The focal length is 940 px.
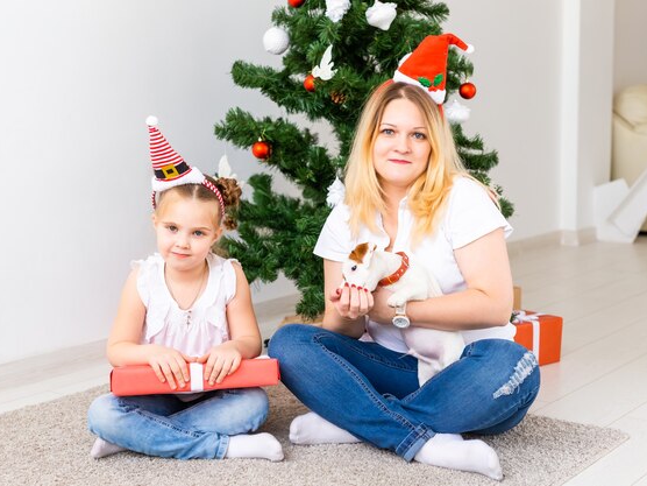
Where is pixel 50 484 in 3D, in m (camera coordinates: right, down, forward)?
(-0.48, 0.42, 1.65)

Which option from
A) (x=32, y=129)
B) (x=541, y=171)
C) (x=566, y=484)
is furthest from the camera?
(x=541, y=171)

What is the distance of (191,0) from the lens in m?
2.76

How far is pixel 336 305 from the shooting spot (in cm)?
168

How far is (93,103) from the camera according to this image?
254 centimetres

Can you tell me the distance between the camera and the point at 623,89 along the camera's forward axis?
5.10 m

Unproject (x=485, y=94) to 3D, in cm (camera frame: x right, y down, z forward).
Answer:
(70, -63, 401)

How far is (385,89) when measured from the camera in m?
1.86

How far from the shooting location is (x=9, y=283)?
2395 millimetres

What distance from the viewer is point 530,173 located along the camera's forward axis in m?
4.35

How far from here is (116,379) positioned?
5.48 ft

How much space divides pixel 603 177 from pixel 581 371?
101 inches

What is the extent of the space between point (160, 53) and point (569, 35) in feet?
8.12

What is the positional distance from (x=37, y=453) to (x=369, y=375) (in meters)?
0.66

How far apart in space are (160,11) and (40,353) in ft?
3.33

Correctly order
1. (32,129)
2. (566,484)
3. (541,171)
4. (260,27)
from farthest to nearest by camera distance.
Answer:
(541,171) → (260,27) → (32,129) → (566,484)

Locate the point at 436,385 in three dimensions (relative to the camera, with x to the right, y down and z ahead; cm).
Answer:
(21, 26, 170)

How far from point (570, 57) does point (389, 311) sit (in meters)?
3.14

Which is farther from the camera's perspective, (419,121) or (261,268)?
(261,268)

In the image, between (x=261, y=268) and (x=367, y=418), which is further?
(x=261, y=268)

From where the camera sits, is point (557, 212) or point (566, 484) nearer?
point (566, 484)

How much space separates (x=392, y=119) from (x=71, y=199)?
108 cm

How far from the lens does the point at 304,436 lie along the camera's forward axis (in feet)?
5.90
